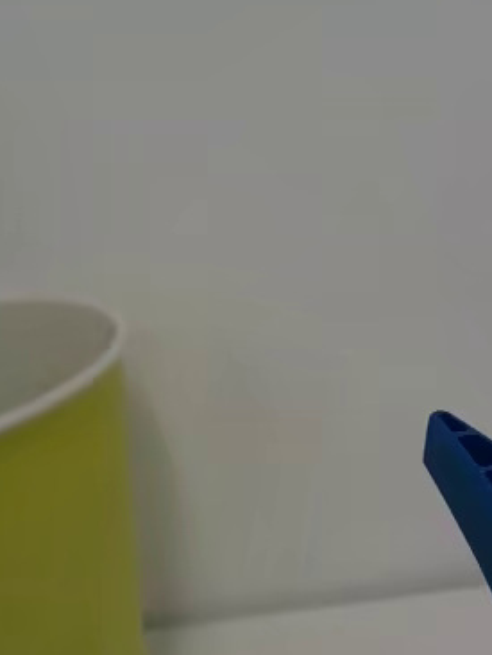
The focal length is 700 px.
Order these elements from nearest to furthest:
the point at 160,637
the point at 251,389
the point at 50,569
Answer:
the point at 50,569, the point at 251,389, the point at 160,637

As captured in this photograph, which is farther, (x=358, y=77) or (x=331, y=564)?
(x=331, y=564)

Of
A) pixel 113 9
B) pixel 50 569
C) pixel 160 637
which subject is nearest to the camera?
pixel 50 569

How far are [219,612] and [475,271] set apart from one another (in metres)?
0.271

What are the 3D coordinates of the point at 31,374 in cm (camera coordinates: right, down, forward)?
(-12.1, 2.7, 39.3)

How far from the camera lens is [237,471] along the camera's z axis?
0.444 meters

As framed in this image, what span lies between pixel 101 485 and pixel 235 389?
0.466ft

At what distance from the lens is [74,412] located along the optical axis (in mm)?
266

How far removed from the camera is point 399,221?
0.397 meters

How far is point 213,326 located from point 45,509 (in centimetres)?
16.8

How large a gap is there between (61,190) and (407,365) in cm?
22.4

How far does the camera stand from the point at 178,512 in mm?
450

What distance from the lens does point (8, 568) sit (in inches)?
10.23

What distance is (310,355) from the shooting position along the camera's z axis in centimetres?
42.1

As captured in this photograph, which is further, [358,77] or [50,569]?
[358,77]

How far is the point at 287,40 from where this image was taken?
353mm

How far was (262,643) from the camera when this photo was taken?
0.455m

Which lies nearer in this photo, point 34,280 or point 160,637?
point 34,280

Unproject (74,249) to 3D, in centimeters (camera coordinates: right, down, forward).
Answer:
(-9.5, -4.3, 38.1)

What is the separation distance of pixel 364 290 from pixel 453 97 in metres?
0.116

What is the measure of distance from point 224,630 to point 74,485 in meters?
0.235

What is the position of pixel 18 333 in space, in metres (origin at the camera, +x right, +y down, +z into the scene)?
(-0.128, 0.004, 0.390)

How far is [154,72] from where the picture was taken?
0.351 metres
